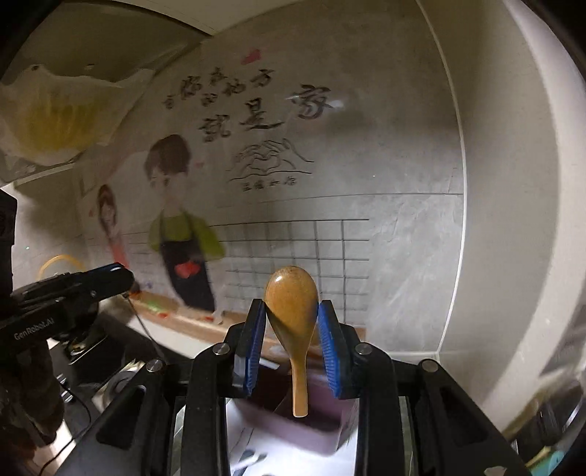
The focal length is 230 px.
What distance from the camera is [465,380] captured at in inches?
7.27

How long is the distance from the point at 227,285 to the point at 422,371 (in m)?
0.426

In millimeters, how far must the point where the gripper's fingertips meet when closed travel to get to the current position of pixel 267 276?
274

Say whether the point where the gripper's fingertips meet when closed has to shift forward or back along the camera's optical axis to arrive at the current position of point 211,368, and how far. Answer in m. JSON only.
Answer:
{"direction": "back", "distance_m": 0.063}

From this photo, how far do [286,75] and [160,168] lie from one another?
0.326 m

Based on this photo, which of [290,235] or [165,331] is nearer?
[290,235]

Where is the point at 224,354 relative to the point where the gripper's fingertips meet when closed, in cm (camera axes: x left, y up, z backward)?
(2.6, -0.3, 5.4)

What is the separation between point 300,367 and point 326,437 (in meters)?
0.182

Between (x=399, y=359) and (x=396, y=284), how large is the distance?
16.3 cm

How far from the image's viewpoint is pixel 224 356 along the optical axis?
0.245 feet

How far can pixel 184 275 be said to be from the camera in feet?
1.613

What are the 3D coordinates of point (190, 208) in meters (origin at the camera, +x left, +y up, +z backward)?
(0.203, 0.080, -0.412)

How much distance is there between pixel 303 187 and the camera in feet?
1.050

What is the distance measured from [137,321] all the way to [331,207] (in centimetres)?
77.2

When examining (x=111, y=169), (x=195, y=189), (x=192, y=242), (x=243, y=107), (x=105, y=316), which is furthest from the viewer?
(x=105, y=316)

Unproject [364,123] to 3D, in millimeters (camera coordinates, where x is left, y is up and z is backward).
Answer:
(-97, 167, -256)

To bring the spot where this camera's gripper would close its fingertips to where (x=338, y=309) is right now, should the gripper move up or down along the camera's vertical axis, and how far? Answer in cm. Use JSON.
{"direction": "down", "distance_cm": 6.7}

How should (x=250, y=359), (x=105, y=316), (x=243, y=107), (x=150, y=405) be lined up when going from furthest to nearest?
(x=105, y=316)
(x=243, y=107)
(x=250, y=359)
(x=150, y=405)

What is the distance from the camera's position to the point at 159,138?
0.382 m

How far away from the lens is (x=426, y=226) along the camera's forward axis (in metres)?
0.274

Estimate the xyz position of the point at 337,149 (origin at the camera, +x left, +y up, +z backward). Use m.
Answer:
(-0.062, 0.136, -0.283)

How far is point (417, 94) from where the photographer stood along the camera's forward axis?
8.35 inches

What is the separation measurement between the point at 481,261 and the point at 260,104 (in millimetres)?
374

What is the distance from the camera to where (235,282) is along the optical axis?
43.5cm

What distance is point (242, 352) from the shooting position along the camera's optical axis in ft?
0.261

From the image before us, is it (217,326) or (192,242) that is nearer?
(192,242)
